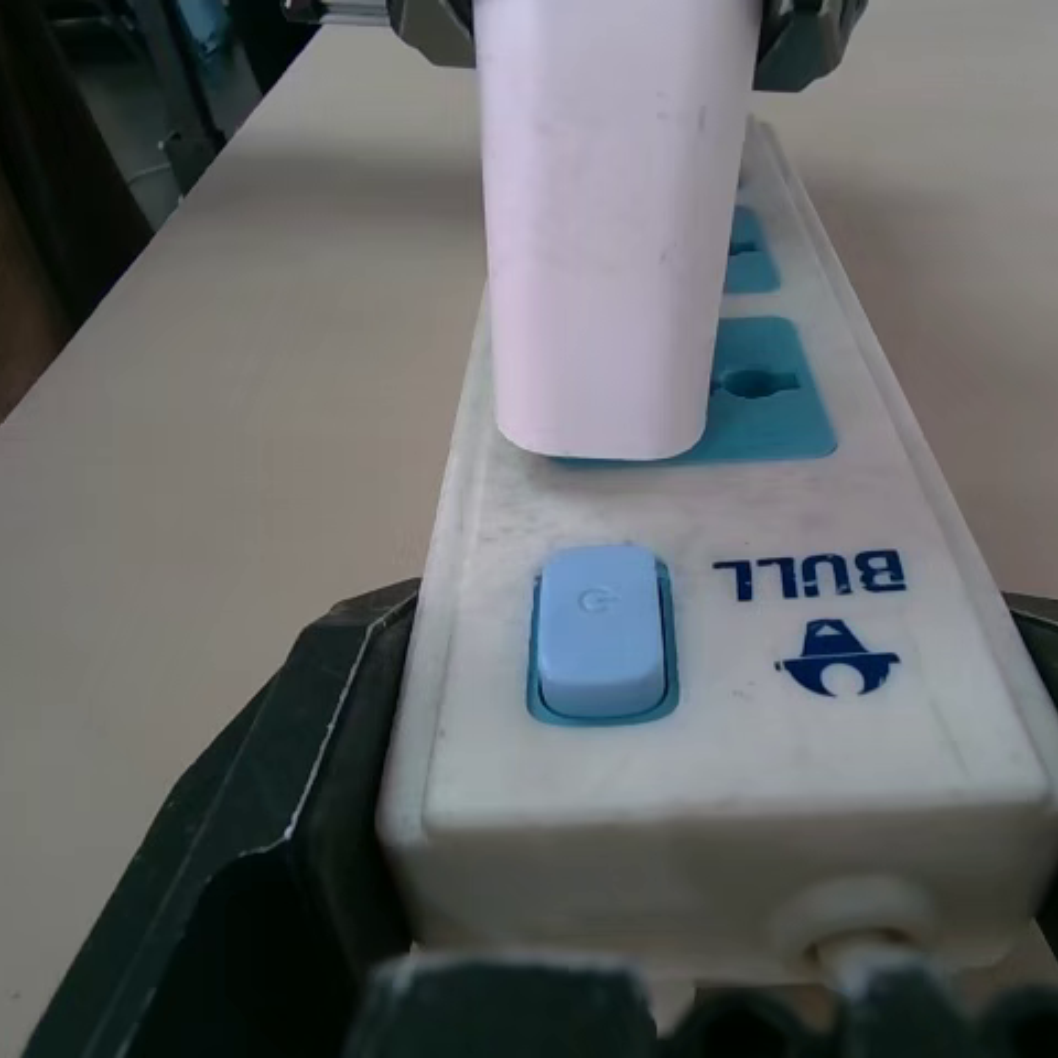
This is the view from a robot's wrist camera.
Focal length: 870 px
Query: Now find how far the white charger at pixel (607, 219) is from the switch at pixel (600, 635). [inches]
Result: Estimated: 1.4 inches.
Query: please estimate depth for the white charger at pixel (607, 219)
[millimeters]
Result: Depth: 75 millimeters.
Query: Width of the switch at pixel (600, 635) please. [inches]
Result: Around 0.4 inches across.
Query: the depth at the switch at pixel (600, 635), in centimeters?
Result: Roughly 7.2 centimeters.
